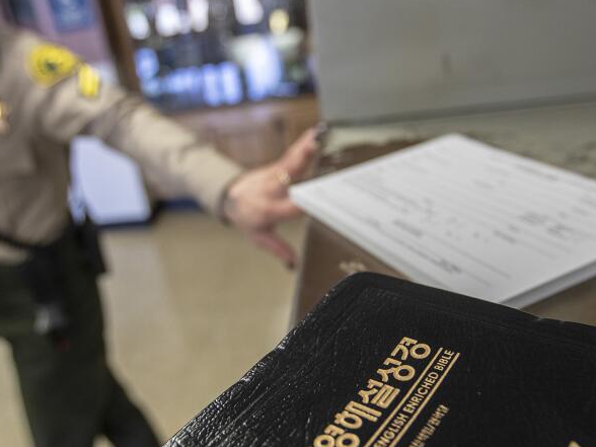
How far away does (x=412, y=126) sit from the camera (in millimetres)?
801

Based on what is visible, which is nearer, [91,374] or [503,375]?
[503,375]

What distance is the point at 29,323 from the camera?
967 millimetres

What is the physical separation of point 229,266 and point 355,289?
75.6 inches

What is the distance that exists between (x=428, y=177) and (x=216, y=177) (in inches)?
11.0

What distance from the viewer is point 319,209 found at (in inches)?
21.2

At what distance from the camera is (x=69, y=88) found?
870 mm

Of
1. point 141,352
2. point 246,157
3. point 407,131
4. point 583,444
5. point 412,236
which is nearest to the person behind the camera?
point 583,444

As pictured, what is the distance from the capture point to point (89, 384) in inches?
40.8

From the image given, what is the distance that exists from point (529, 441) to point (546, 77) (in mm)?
687

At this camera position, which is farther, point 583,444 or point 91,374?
point 91,374

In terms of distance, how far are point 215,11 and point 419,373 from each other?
8.71ft

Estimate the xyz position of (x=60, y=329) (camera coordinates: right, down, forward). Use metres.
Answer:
(-0.42, 0.19, 0.97)

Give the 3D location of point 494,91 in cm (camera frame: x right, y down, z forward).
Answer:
(27, -18, 83)

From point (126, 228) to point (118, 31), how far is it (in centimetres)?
86

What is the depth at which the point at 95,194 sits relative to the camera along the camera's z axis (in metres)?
2.59

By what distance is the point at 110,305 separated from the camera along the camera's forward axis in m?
2.07

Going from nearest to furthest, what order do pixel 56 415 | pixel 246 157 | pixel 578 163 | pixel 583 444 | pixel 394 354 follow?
pixel 583 444, pixel 394 354, pixel 578 163, pixel 56 415, pixel 246 157

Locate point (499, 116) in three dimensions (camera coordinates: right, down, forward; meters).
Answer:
(0.26, -0.14, 0.80)

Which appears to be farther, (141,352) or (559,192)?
(141,352)

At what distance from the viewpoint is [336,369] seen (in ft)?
0.95

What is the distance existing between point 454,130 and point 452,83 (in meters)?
0.09

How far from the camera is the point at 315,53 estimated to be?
819 mm
